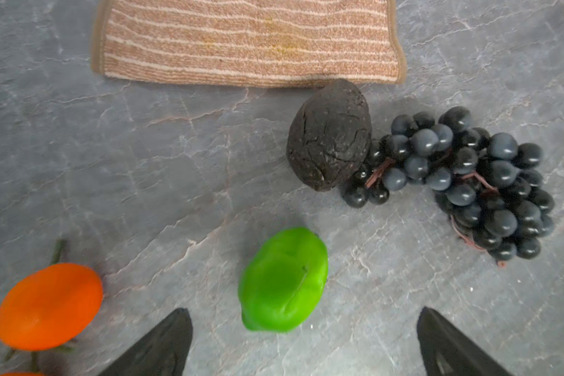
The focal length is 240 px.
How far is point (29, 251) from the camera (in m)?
0.164
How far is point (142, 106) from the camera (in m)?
0.190
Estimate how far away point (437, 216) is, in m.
0.210
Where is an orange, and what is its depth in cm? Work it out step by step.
Pixel: (51, 306)
Endpoints: (32, 274), (66, 341)
Apparent size = √((66 − 32)² + (341 − 274)²) = 75 px
Actual size ≈ 4.1 cm
Distance = focal length × actual size ÷ apparent size = 240 × 4.1 ÷ 75 = 13.1 cm
